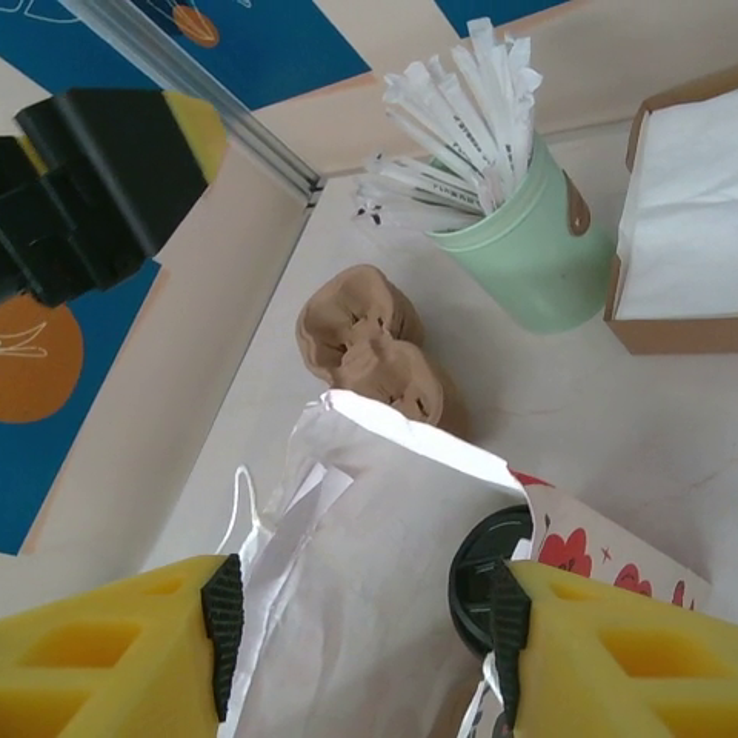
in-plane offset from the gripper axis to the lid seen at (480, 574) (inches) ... 2.5 to the right, then 6.9 down
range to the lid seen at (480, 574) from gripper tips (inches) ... 10.1
